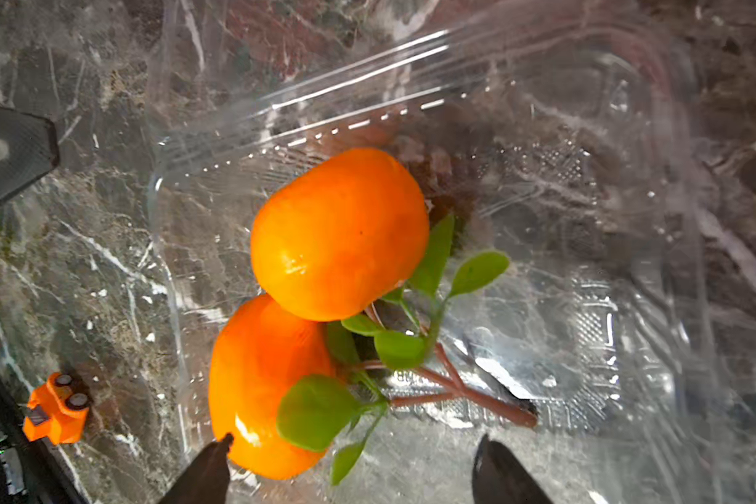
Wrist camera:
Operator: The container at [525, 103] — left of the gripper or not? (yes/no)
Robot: no
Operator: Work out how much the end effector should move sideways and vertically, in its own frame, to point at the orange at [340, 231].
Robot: left: 0.3cm; up: 3.4cm
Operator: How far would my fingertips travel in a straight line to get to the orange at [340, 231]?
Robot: roughly 5.4cm
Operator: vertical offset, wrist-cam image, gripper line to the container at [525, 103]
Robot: up: 5.9cm
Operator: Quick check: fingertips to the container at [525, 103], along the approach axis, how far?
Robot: roughly 8.7cm
